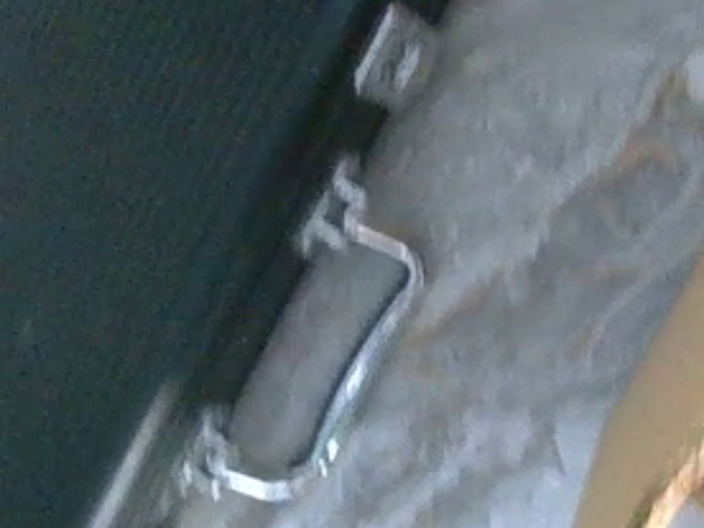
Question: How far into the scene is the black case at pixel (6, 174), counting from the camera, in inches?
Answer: 13.0

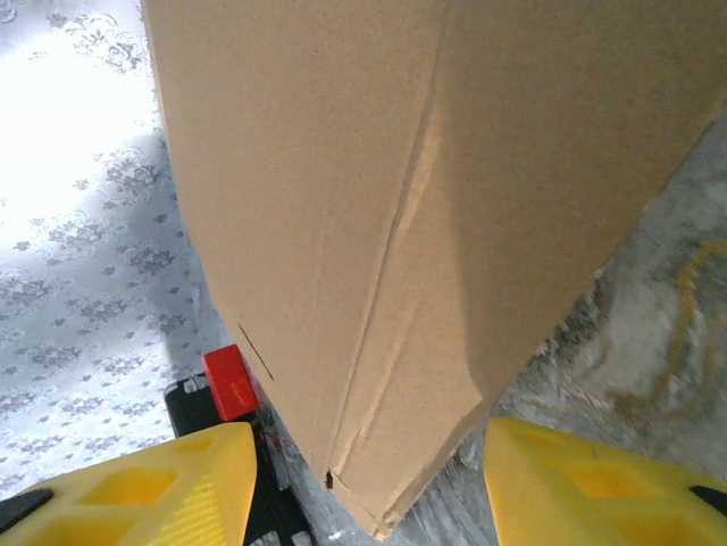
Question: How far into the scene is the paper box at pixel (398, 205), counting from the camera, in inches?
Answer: 4.6

